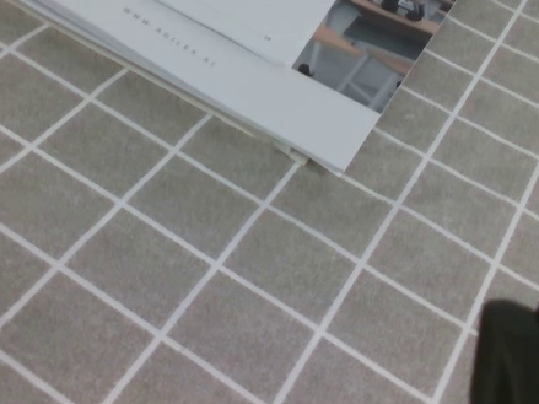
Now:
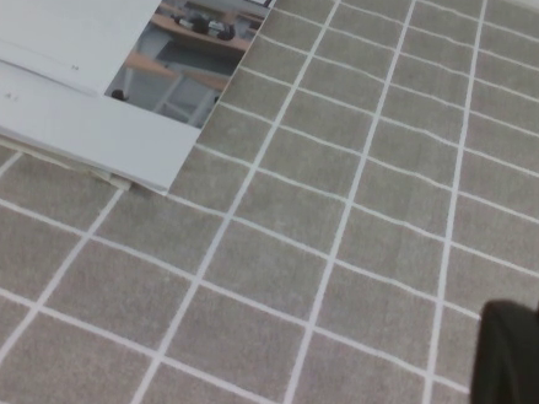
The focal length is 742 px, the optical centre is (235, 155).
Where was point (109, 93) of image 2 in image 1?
[297, 67]
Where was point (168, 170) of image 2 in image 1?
[344, 152]
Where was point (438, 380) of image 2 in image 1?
out of view
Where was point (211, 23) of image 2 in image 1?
[401, 1]
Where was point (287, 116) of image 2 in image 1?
[467, 107]
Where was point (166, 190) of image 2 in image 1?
[341, 172]
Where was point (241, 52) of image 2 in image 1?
[428, 35]
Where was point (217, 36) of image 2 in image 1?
[406, 15]
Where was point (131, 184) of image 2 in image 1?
[308, 160]
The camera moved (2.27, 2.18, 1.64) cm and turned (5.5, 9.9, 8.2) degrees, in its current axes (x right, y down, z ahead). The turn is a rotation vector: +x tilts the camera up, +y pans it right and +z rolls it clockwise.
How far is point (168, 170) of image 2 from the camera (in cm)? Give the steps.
Match in image 1: (344, 152)
Lens distortion: small
With the camera's turn undone = (344, 152) rotated by (-5.5, -9.9, -8.2) degrees = (219, 217)
Parallax in x = 219 - 168 = 51 px
Pixels from centre = 219 - 235 = -16 px
Depth = (focal length * move right - pixels from centre * move ahead) / parallax = (742 * 2.27 - (-16) * 1.64) / 51 = (1684.34 - (-26.24)) / 51 = 1710.58 / 51 = 33.5 cm
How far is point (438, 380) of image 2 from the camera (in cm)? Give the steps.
Match in image 1: out of view, so can't triangulate
Estimated depth: about 29.1 cm
